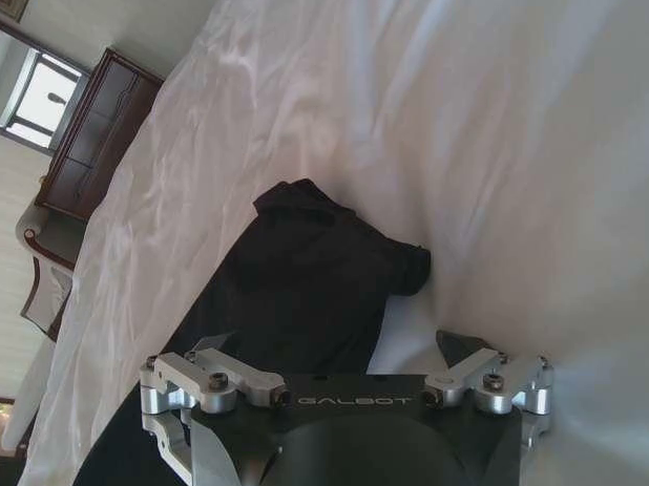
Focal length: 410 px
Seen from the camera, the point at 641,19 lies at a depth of 0.168 meters.
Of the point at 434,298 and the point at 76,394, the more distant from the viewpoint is the point at 76,394.
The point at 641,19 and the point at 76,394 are 0.771 meters apart.
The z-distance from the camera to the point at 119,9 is 2.817 meters.
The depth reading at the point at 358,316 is 0.216 meters.
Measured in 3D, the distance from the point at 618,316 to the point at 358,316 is 0.113 meters.
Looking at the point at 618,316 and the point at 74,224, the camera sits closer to the point at 618,316.
